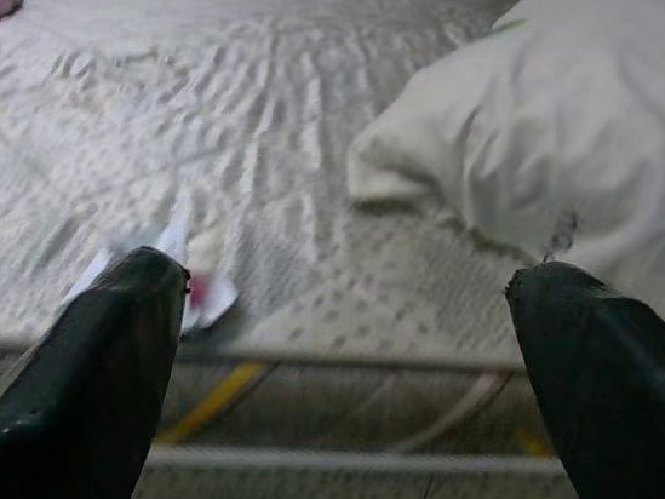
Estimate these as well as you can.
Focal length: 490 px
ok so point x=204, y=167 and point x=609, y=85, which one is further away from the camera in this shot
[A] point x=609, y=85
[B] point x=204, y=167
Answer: B
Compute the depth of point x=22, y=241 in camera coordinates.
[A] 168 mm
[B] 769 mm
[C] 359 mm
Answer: C
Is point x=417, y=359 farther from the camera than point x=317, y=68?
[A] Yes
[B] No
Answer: B
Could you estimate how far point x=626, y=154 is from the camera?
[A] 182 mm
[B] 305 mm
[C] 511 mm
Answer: B
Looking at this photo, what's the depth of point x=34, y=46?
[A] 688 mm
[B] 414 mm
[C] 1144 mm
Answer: A
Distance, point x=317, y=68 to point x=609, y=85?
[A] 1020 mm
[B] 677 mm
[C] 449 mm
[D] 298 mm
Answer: C
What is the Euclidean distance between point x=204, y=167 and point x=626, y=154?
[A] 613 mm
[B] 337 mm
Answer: B
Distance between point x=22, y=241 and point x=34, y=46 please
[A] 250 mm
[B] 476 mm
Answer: B
